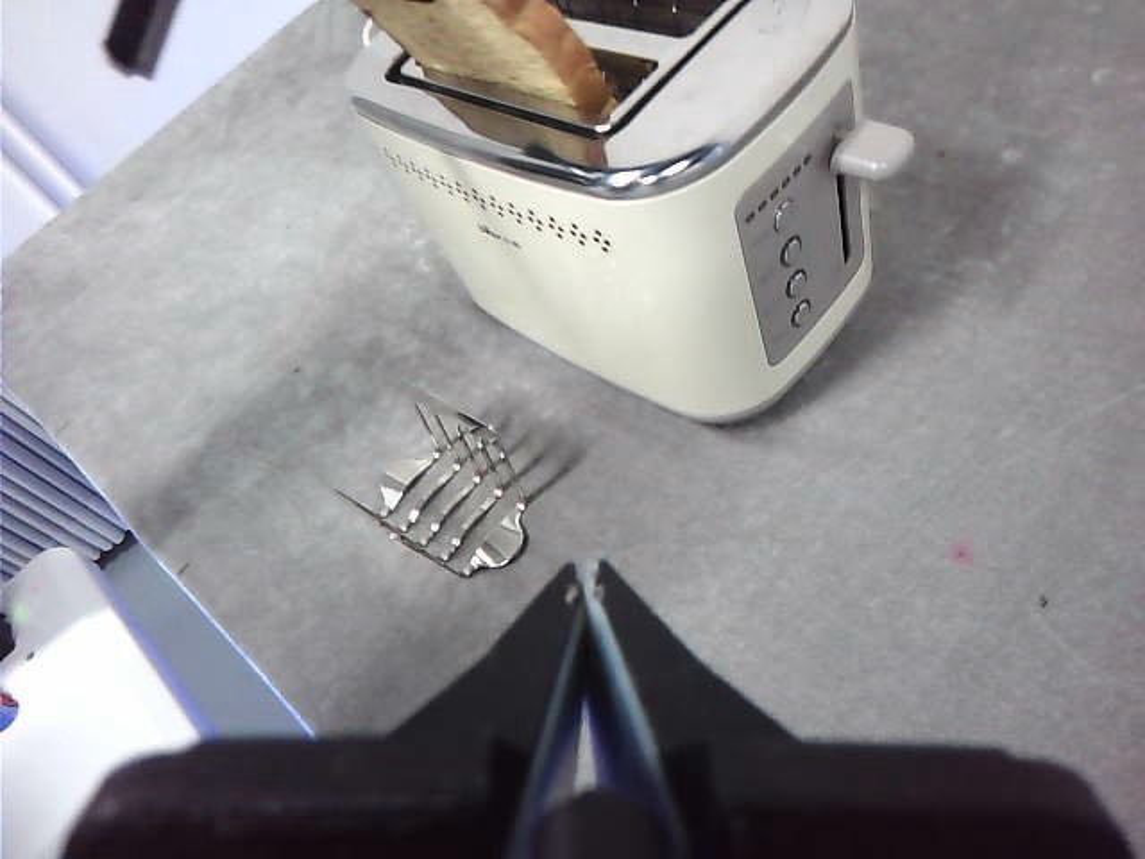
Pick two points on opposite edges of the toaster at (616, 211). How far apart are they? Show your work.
Physical size ≈ 24.1 cm
Edge pixels: (417, 211), (868, 211)
Size in pixels = 868 - 417 = 451 px
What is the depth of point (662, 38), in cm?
34.4
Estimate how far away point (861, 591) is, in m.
0.368
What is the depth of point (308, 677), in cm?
43.6
